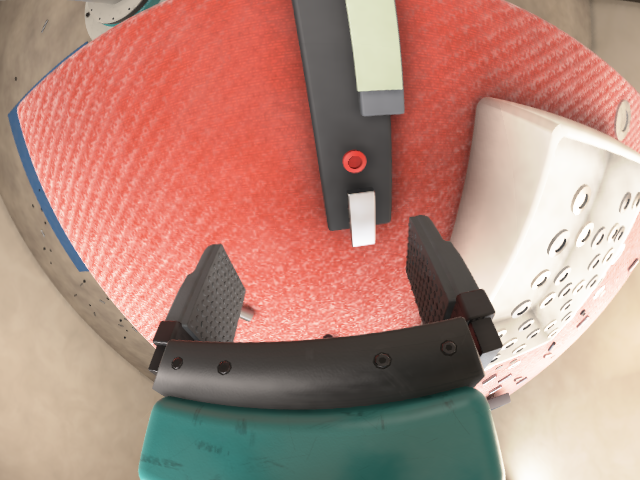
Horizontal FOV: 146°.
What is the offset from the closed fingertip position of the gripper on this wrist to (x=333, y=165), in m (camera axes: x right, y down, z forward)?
(0.011, -0.064, 0.045)

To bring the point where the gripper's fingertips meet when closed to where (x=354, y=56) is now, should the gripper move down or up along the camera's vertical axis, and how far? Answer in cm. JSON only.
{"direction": "up", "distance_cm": 11.9}

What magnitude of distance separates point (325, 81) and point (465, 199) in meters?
0.160

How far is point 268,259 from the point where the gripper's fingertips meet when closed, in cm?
13.1

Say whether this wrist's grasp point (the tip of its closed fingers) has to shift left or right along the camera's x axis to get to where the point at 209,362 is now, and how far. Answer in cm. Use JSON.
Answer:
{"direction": "left", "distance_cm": 3.1}

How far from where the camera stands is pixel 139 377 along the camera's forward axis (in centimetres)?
228.8

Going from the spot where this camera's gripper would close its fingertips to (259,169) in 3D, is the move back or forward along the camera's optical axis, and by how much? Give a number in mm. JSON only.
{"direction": "forward", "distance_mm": 62}

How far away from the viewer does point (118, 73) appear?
12.4cm

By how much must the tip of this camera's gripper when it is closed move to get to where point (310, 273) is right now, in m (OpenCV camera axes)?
(-0.009, 0.026, 0.136)

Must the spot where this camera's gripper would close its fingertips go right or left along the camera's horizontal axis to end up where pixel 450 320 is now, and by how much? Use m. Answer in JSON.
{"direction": "right", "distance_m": 0.038}

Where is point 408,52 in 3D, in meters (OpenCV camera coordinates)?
(0.064, -0.136, 0.139)

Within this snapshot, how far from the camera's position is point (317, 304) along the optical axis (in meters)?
0.300

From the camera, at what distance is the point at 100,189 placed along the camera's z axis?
0.184 m

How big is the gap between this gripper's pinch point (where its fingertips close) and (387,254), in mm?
145

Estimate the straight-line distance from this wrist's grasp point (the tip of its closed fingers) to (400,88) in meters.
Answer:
0.117

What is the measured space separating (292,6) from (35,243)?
243.4 cm

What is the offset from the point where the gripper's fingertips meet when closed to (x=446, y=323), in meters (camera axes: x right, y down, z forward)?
(0.036, 0.013, -0.071)

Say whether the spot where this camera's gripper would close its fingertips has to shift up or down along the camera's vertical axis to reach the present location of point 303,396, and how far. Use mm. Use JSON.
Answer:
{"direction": "down", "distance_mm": 28}

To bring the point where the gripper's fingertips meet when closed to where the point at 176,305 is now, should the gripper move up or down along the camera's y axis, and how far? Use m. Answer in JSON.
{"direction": "down", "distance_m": 0.018}

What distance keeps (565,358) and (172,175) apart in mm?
2172
